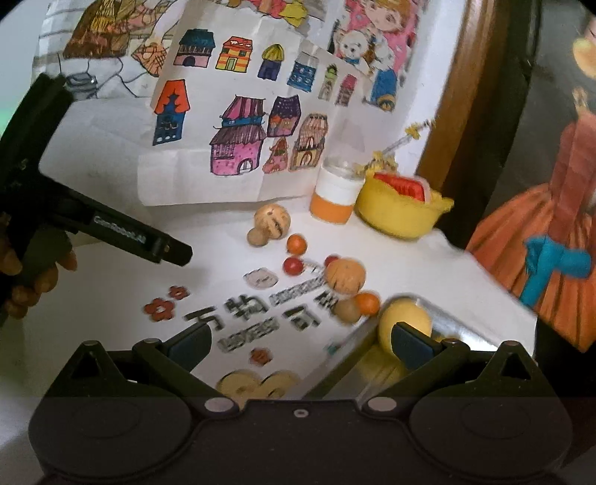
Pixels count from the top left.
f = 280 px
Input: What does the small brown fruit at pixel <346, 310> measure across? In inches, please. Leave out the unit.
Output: 1.1
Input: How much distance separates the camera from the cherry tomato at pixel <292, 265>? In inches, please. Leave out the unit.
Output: 13.2
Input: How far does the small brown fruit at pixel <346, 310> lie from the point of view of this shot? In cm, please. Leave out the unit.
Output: 28.7
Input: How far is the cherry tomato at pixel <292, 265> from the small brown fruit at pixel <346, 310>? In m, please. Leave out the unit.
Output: 0.088
